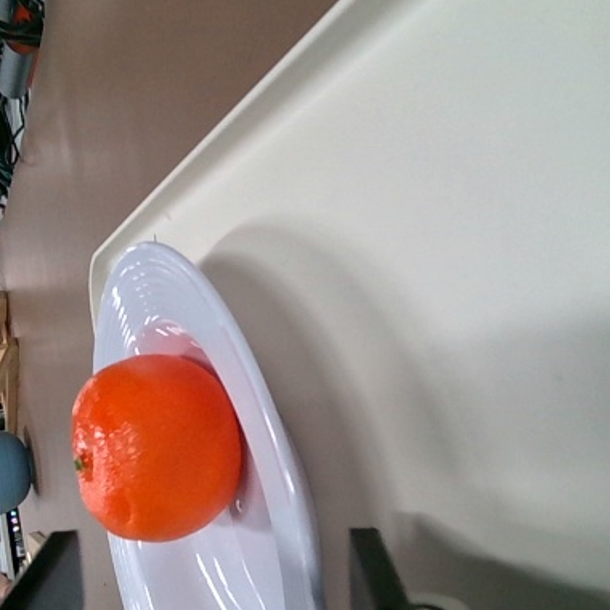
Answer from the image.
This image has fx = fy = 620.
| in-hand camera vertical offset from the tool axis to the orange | up: 14 mm |
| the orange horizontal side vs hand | left |
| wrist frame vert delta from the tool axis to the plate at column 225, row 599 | down: 78 mm |
